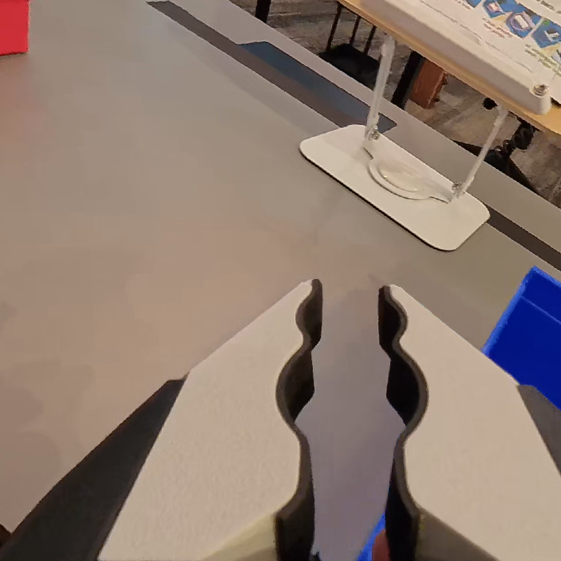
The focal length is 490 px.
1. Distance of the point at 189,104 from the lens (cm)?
60.7
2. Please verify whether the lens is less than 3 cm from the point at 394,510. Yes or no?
No.
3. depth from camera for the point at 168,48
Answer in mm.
701
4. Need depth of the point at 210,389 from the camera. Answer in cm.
9.3
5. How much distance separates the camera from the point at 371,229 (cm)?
52.1
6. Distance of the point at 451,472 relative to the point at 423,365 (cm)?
2.8
